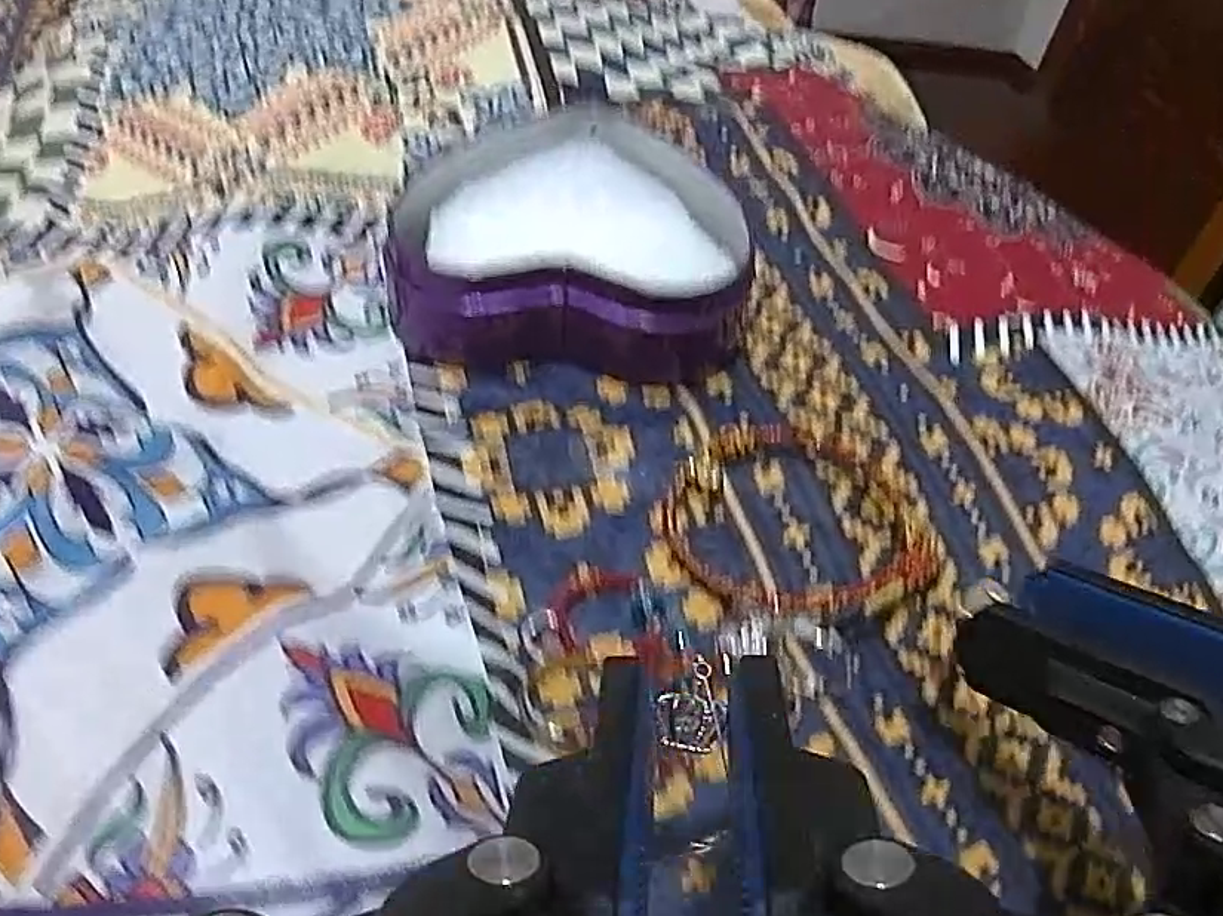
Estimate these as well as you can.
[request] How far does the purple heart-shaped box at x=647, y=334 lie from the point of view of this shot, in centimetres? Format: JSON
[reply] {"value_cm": 23.2}
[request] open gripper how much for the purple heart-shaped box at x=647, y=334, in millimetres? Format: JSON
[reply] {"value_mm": 99}
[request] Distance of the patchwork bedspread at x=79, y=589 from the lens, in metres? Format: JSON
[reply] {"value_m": 0.144}
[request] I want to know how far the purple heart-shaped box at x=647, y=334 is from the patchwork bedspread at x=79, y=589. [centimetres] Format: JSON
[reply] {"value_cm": 14.8}
